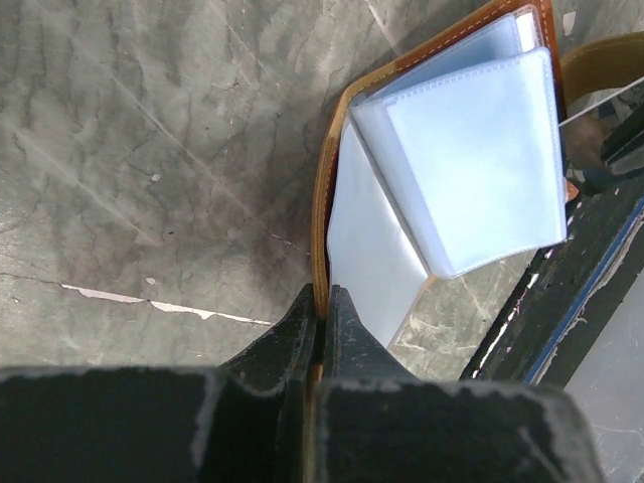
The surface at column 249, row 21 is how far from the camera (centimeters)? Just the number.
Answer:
13.1
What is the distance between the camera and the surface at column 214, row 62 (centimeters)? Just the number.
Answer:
13.2
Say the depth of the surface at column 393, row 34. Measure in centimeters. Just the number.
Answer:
15.3
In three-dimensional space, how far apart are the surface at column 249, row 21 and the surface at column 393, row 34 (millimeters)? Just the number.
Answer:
52
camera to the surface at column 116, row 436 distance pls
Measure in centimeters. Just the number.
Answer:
3.2
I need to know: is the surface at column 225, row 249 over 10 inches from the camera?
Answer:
No.
